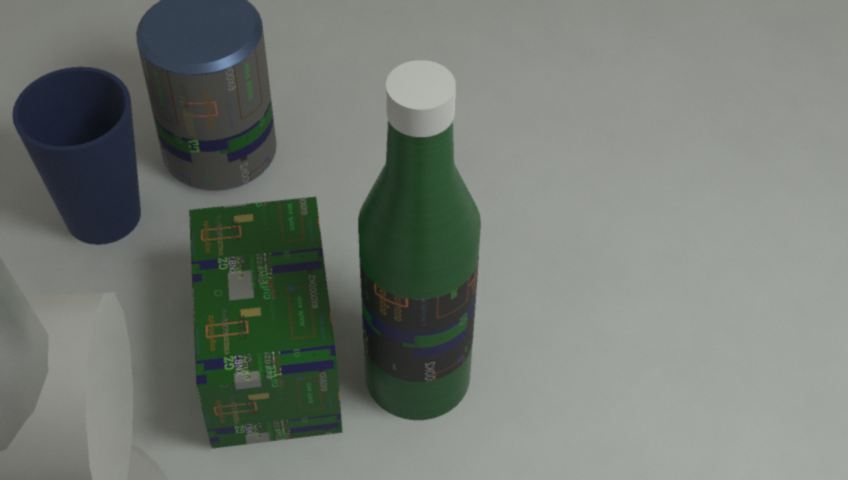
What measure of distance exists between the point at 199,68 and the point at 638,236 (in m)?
0.286

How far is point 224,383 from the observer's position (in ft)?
2.137

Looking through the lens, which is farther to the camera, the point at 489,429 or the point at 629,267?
the point at 629,267

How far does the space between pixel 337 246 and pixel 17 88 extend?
26.1 cm

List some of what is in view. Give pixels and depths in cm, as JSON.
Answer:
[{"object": "cup", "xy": [90, 169], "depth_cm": 72.4}, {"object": "bottle", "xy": [419, 253], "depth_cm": 59.9}]

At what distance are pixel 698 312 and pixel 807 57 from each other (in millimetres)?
243

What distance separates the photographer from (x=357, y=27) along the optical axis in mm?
912

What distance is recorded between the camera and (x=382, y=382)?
2.279 feet

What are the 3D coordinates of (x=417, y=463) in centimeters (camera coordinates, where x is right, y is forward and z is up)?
(-0.4, 69.6, -12.1)

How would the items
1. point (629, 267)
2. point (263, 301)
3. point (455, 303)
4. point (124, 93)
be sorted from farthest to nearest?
1. point (629, 267)
2. point (124, 93)
3. point (263, 301)
4. point (455, 303)

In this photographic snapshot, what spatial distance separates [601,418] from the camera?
2.343 ft

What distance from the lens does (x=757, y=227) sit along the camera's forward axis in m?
0.801

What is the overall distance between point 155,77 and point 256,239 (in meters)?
0.119

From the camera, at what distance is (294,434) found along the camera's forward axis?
0.700 m

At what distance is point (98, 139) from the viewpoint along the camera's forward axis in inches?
28.00

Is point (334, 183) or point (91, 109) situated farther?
point (334, 183)

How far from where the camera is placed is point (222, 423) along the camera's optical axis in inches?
26.79

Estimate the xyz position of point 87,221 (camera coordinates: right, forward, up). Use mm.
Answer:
(-201, 766, 11)
